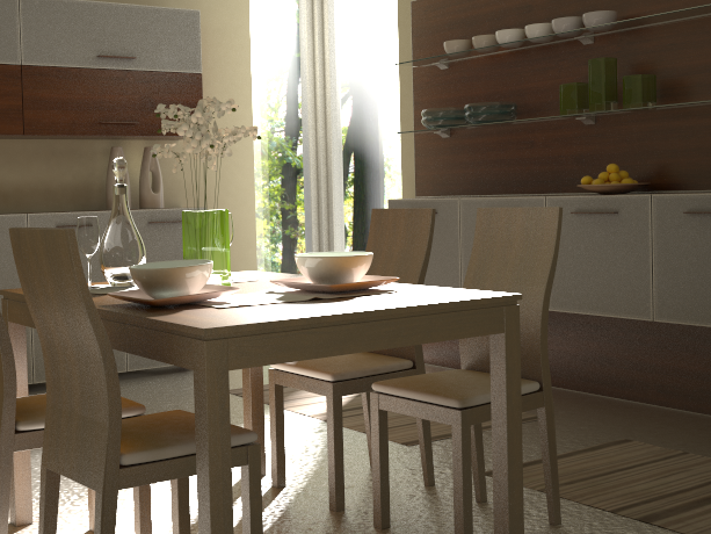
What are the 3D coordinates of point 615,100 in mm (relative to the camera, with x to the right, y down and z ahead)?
(1252, -806, 5043)

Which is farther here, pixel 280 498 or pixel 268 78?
pixel 268 78

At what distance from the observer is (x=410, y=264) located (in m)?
3.81

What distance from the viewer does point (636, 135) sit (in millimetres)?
5124

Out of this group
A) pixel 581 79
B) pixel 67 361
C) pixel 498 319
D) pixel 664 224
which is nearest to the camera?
pixel 67 361

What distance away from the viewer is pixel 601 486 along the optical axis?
3.78 metres

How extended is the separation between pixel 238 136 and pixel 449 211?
8.91 feet

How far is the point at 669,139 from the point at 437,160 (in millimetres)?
1630

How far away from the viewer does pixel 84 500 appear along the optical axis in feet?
12.1

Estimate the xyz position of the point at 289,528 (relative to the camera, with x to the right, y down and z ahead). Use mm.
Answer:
(-216, 847, 3357)

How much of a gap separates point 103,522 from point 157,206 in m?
4.05

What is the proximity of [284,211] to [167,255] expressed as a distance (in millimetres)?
1281

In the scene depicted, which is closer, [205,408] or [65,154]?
[205,408]

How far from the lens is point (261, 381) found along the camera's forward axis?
3.96 metres

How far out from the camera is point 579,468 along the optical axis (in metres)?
4.03

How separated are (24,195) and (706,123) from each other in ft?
12.4

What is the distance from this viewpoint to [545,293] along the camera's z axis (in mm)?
3293

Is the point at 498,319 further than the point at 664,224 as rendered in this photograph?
No

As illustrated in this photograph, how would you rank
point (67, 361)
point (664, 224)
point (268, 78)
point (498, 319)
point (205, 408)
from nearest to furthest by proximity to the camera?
point (205, 408) → point (67, 361) → point (498, 319) → point (664, 224) → point (268, 78)

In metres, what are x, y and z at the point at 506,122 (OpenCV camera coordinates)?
(0.79, -0.76, 5.45)

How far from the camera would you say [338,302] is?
9.04 feet

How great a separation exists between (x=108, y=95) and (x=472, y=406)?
3665 millimetres

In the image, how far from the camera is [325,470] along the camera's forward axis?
13.3 feet
